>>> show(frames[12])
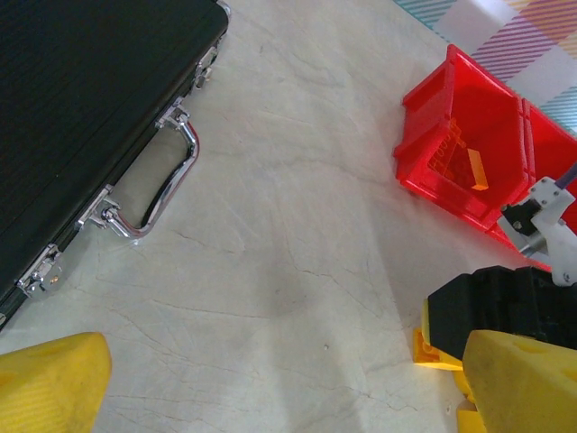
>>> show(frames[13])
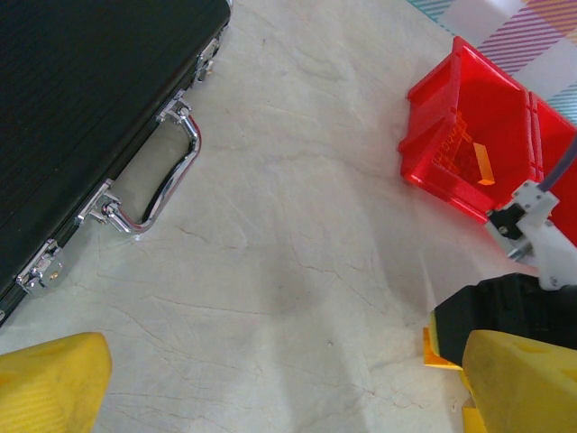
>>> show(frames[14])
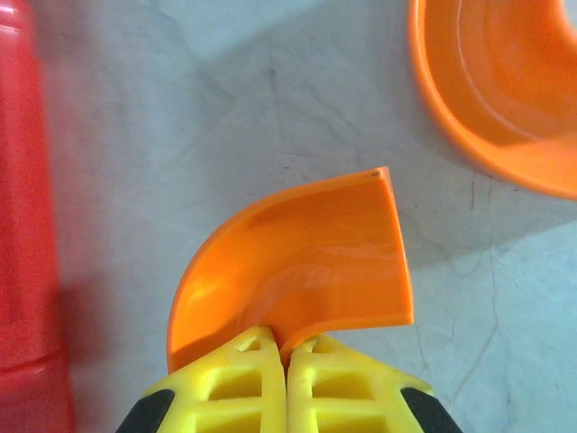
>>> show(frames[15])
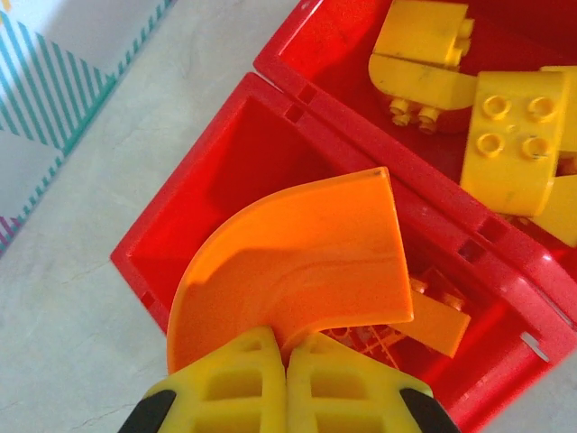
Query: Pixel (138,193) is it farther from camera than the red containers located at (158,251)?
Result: yes
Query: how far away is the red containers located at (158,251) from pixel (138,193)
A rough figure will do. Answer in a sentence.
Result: The distance from pixel (138,193) to the red containers located at (158,251) is 12 centimetres.
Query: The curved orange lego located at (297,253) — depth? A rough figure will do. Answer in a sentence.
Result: Measured from the camera, the curved orange lego located at (297,253) is 8 centimetres away.
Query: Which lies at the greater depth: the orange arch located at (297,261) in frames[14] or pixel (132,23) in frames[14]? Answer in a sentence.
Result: Looking at the orange arch located at (297,261) in frames[14] and pixel (132,23) in frames[14], the one further back is pixel (132,23) in frames[14].
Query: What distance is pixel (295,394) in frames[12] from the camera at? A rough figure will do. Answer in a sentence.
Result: From the lens, pixel (295,394) in frames[12] is about 27 centimetres away.
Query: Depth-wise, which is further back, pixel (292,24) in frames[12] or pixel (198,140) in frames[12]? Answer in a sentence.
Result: Looking at pixel (292,24) in frames[12] and pixel (198,140) in frames[12], the one further back is pixel (292,24) in frames[12].
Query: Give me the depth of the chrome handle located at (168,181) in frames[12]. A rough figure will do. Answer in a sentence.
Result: The camera sees the chrome handle located at (168,181) in frames[12] at a depth of 27 centimetres.
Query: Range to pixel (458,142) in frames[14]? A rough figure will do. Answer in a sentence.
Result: The camera's distance to pixel (458,142) in frames[14] comes out to 9 centimetres.
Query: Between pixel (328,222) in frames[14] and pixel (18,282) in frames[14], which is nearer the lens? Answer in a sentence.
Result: Looking at pixel (18,282) in frames[14] and pixel (328,222) in frames[14], what sits nearer the lens is pixel (328,222) in frames[14].
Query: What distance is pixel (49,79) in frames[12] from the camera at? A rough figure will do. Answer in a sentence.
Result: The camera's distance to pixel (49,79) in frames[12] comes out to 21 centimetres.
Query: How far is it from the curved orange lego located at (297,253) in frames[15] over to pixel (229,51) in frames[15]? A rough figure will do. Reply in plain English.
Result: Straight-line distance, the curved orange lego located at (297,253) in frames[15] to pixel (229,51) in frames[15]: 24 centimetres.
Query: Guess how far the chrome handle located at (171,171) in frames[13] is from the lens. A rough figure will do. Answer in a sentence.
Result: The chrome handle located at (171,171) in frames[13] has a depth from the camera of 27 centimetres.
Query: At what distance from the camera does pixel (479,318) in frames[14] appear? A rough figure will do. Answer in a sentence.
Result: Pixel (479,318) in frames[14] appears at a camera distance of 11 centimetres.
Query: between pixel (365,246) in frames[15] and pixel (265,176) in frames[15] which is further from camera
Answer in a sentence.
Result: In terms of distance to the camera, between pixel (365,246) in frames[15] and pixel (265,176) in frames[15] the larger belongs to pixel (265,176) in frames[15].
